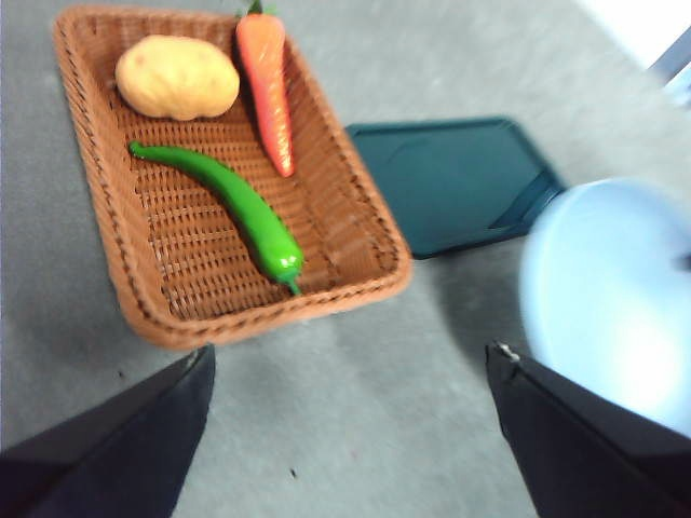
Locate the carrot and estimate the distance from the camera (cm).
268,91, 41.0 cm
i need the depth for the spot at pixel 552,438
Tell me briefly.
10.1 cm.
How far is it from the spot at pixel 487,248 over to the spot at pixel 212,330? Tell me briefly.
It comes to 30.1 cm.
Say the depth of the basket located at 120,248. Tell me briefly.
Roughly 28.4 cm.
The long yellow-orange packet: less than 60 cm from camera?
I can't spot any long yellow-orange packet.
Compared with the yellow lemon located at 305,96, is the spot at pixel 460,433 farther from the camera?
I don't see any yellow lemon in this image.
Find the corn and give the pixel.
I'd need a view that shows the corn, and this one doesn't.
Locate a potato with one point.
175,76
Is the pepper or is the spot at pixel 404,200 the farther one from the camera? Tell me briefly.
The spot at pixel 404,200.
